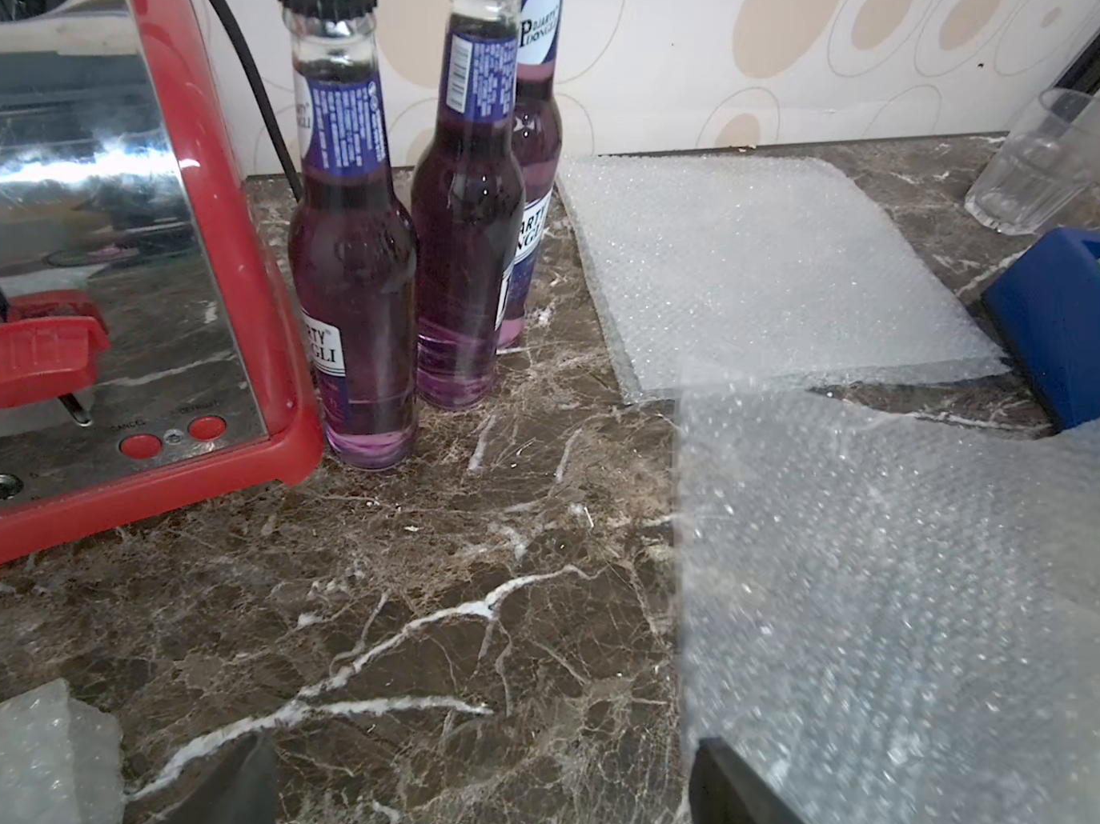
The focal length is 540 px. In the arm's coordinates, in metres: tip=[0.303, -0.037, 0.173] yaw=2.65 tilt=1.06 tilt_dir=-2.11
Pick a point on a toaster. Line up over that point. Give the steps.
Toaster: at (53, 230)
Where the gripper would land: (450, 815)
Error right in the picture ≈ -0.134 m
Error up in the picture ≈ 0.140 m
Picture right, in the arm's axes = (cos(yaw), sin(yaw)) = (cos(2.65), sin(2.65)) = (-0.882, 0.472)
Picture up, in the arm's axes = (-sin(yaw), cos(yaw)) = (-0.472, -0.882)
Move = error right × picture right + error up × picture up = -0.134 × (-0.882, 0.472) + 0.140 × (-0.472, -0.882) = (0.052, -0.187) m
Target = tip + move = (0.303, -0.037) + (0.052, -0.187) = (0.355, -0.224) m
Distance to move = √(0.052² + (-0.187)²) = 0.194 m
Lined up before the move (within 0.02 m)? 0.194 ≥ 0.02, so no
